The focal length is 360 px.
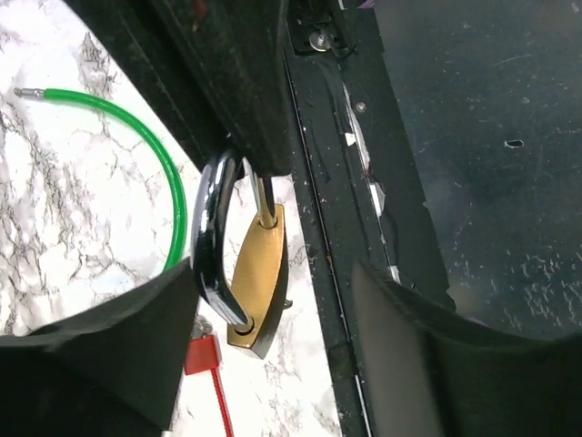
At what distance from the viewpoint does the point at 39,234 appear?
0.368m

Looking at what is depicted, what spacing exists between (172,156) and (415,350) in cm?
37.5

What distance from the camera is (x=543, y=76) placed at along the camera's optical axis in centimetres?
46.5

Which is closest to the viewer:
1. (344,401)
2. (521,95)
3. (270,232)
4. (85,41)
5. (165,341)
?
(165,341)

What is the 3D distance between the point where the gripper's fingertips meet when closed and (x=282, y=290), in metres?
0.016

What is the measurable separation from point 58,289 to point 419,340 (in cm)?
39.3

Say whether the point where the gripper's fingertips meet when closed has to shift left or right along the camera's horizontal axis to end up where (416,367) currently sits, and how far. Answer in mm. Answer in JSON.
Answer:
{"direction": "right", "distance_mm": 32}

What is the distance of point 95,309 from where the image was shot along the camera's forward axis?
0.299 feet

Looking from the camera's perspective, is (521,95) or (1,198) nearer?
(1,198)

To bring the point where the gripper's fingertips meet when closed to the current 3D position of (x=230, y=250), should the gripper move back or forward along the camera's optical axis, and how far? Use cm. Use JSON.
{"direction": "forward", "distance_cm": 23.4}

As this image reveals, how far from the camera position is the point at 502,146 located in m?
0.439

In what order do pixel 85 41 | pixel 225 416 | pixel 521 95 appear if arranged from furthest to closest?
pixel 521 95, pixel 85 41, pixel 225 416

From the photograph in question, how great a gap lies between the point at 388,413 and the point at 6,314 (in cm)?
40.4

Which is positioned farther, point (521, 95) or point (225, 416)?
point (521, 95)

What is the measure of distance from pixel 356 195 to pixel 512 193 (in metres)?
0.192

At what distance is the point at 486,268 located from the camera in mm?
405

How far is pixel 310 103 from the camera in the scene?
16.84 inches

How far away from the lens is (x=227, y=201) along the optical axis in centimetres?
7.1

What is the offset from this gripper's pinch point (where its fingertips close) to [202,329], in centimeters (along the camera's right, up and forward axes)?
(-8.6, -8.8, 20.9)

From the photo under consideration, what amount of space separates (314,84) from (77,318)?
40.4 centimetres

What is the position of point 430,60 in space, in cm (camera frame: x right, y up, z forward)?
(17.6, 20.8, 45.3)

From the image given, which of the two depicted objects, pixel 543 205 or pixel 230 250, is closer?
pixel 230 250

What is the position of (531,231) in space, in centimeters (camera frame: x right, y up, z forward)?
(28.3, -1.1, 41.9)

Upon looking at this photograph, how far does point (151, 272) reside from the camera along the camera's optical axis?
0.371 meters

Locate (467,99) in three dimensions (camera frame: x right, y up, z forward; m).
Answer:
(0.221, 0.156, 0.447)

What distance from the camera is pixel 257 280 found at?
12.7 cm

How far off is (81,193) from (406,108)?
0.387 meters
